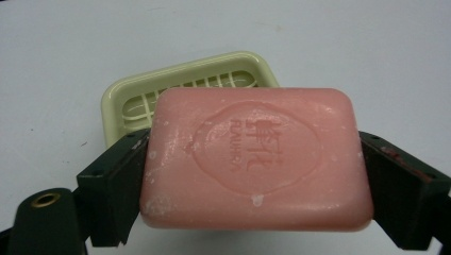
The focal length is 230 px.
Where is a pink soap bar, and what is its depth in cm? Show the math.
Position in the image: (255, 159)
Edge pixels: (147, 159), (363, 159)
Apparent size = 363 - 147 = 216 px
Real size ≈ 6.9 cm
Distance = focal length · real size / apparent size = 230 · 6.9 / 216 = 7.3 cm
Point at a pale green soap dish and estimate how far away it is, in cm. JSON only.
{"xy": [182, 74], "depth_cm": 16.9}
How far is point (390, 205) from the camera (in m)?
0.070
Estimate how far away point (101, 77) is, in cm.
20.0
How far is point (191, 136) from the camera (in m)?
0.074
